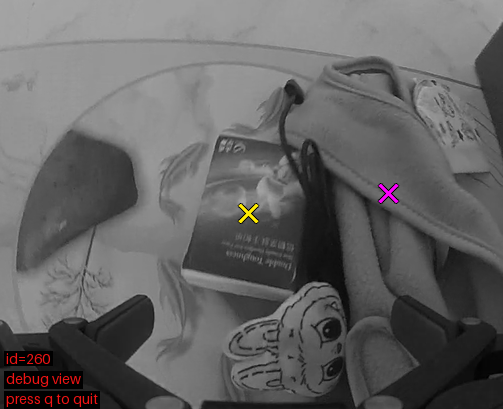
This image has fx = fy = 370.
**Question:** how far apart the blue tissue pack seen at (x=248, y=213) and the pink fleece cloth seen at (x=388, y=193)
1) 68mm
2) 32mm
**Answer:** 1

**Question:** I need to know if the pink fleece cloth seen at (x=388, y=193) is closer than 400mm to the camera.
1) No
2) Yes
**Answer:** 2

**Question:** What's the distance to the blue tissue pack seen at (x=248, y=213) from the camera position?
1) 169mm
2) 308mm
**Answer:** 1

